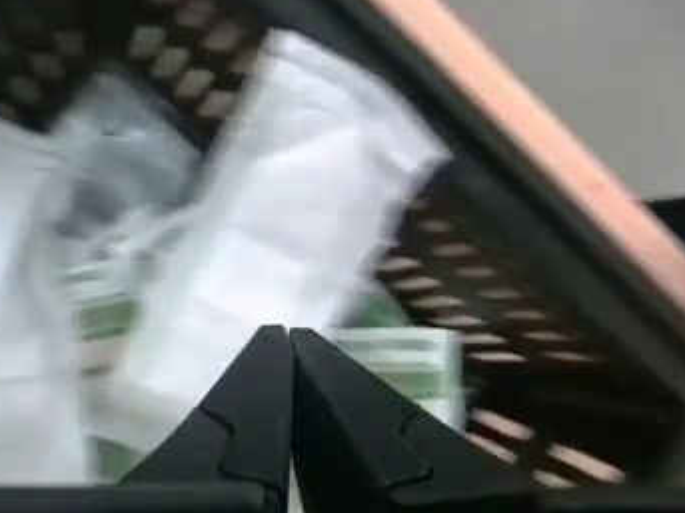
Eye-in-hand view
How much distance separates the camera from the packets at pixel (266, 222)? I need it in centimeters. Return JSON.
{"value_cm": 12}
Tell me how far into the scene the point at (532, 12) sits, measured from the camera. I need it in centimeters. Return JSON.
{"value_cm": 112}
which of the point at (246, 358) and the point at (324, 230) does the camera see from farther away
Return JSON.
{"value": "point at (324, 230)"}
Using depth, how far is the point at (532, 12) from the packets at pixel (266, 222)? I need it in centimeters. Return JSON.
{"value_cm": 112}
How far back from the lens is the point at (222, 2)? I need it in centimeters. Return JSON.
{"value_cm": 11}
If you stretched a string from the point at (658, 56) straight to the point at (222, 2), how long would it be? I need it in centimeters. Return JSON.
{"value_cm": 125}
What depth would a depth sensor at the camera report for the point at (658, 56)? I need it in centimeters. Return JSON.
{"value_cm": 120}
